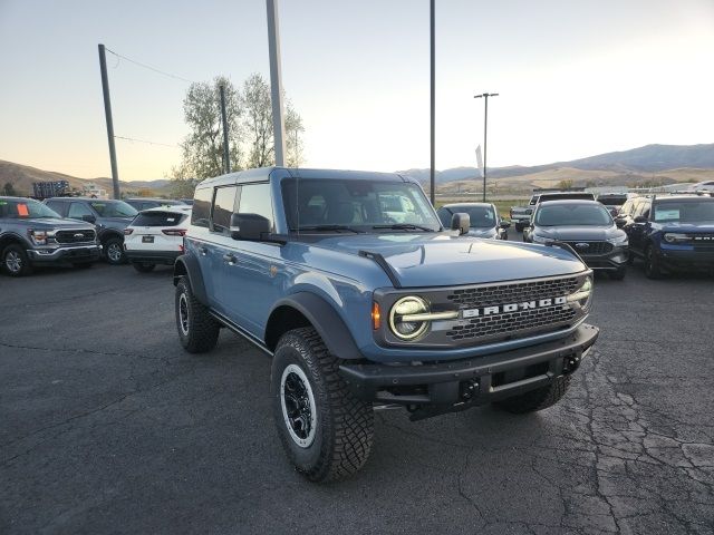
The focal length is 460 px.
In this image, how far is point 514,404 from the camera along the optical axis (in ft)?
12.1

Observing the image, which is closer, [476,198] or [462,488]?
[462,488]

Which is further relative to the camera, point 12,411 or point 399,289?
point 12,411

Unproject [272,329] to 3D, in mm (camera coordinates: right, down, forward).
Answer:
(-619, 455, 3408)

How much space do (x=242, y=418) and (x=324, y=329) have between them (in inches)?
62.6

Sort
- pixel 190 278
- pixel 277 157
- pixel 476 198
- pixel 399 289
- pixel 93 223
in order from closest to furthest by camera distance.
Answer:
pixel 399 289
pixel 190 278
pixel 277 157
pixel 93 223
pixel 476 198

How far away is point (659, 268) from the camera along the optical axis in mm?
9508

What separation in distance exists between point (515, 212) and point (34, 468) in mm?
23922

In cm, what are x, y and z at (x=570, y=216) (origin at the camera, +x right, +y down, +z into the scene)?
(478, -114, 1038)

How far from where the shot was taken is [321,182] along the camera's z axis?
3.88 metres

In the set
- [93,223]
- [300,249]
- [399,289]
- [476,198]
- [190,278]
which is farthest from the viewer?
[476,198]

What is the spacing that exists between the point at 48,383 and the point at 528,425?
14.6ft

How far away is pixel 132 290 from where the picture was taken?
960 centimetres

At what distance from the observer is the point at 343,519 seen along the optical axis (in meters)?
2.51

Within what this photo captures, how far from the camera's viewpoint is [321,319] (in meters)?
2.66

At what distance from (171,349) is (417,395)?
4.08 meters

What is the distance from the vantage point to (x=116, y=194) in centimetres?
2317

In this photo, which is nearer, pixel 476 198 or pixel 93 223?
pixel 93 223

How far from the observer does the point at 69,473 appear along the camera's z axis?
2.99m

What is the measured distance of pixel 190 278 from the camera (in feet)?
16.5

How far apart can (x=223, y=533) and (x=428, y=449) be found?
1.46 meters

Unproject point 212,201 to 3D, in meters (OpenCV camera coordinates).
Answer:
(-1.54, -0.71, 4.93)

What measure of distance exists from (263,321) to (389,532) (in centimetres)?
175
